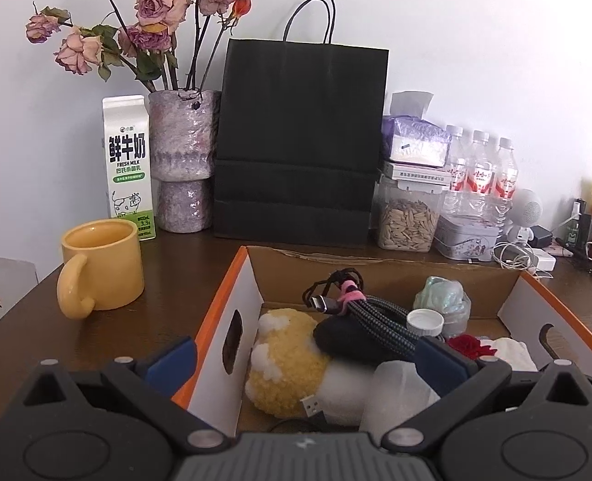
How far into the scene is the yellow plush at (x=285, y=361), counting from the camera (mm)? A rough figure will do. Reply in plain English.
The yellow plush at (x=285, y=361) is at a depth of 211 mm.
Could you work out the distance between the milk carton at (x=128, y=169) and the yellow mug at (x=103, y=265) (mm)? A rough figure will do. Reply in plain English.
The yellow mug at (x=103, y=265) lies at a distance from the milk carton at (x=128, y=169) of about 215 mm.
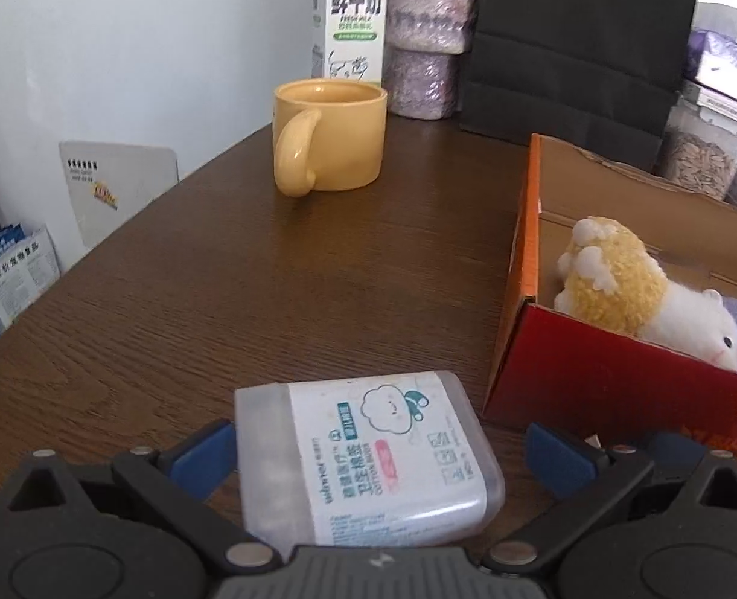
How far into the scene is the milk carton at (x=353, y=6), counting from the camera (mm)? A rough figure will do. Reply in plain English.
The milk carton at (x=353, y=6) is at a depth of 432 mm.
Could you work out the distance between the milk carton at (x=353, y=6) and the yellow mug at (x=329, y=136) (mm)? A rough figure will do. Reply in plain English.
The yellow mug at (x=329, y=136) lies at a distance from the milk carton at (x=353, y=6) of about 228 mm.
